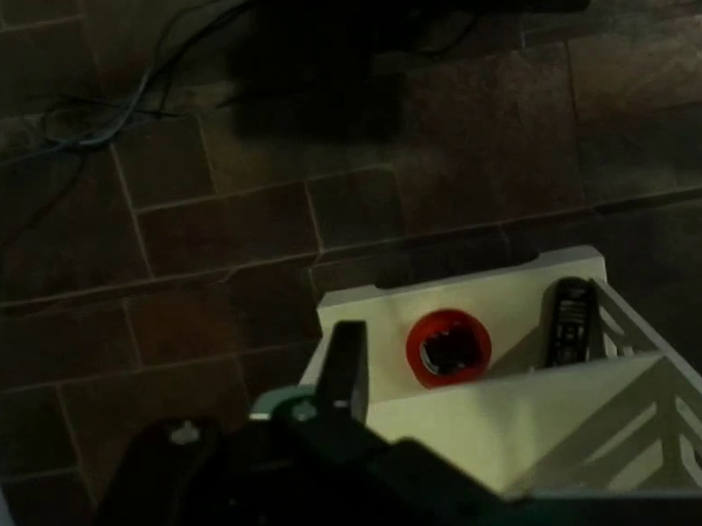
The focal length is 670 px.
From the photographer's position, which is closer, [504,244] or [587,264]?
[587,264]

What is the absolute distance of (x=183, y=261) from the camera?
3.976ft

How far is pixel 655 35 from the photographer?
1042mm

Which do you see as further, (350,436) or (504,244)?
(504,244)

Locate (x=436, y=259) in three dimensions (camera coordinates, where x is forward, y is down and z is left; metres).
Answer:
(1.091, -0.005, -0.141)

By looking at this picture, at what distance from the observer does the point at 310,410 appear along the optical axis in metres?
0.118

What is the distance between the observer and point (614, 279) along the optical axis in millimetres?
1028

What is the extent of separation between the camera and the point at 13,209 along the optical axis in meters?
1.253

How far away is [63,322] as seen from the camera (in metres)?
1.179

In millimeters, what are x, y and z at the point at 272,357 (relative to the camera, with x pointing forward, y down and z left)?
(1126, 156, 126)

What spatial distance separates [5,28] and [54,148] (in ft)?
0.757

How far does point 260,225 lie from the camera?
1183 millimetres

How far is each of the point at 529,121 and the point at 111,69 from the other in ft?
2.368

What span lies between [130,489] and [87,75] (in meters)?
1.247

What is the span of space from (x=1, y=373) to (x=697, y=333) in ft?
3.794

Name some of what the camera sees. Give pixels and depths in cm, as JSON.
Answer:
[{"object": "black remote", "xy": [569, 320], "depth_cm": 90.5}]

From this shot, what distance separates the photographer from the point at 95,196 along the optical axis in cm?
122.5

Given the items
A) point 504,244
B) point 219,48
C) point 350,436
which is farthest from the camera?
point 219,48
